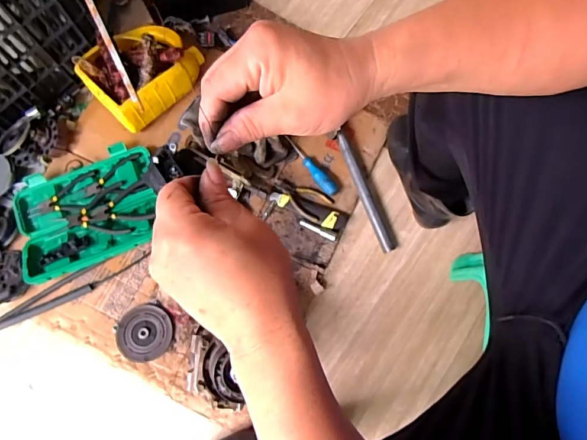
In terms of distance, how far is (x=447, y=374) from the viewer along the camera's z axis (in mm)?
736

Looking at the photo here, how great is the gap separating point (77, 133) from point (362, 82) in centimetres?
81.1

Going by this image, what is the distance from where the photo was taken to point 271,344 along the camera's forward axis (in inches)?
8.68

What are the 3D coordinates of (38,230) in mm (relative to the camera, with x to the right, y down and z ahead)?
(-530, 22, 809)

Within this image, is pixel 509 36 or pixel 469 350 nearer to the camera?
pixel 509 36

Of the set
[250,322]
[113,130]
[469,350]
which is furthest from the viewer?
[113,130]

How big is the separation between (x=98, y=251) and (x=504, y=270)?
2.338 feet

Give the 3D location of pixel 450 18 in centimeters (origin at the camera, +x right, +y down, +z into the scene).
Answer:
(10.5, -13.5, 26.4)

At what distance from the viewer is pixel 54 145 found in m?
0.82

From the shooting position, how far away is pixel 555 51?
0.908 ft

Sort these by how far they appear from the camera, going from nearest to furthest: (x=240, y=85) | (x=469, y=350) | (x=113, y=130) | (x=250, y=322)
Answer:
(x=250, y=322), (x=240, y=85), (x=469, y=350), (x=113, y=130)

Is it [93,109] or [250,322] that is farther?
[93,109]

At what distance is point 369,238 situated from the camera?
2.646 feet

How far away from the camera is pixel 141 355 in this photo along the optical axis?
75.7cm

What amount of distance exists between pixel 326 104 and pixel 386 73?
0.156 ft

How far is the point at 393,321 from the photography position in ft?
2.51

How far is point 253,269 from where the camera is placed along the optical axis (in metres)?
0.22

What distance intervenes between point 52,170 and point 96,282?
0.28 metres

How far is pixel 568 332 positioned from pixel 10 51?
3.214 feet

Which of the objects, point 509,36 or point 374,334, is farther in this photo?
point 374,334

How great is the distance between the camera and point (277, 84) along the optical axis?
24.5 cm

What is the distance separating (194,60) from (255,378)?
0.76 m

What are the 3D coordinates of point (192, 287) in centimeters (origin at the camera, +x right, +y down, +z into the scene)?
(-5.9, 3.9, 22.6)
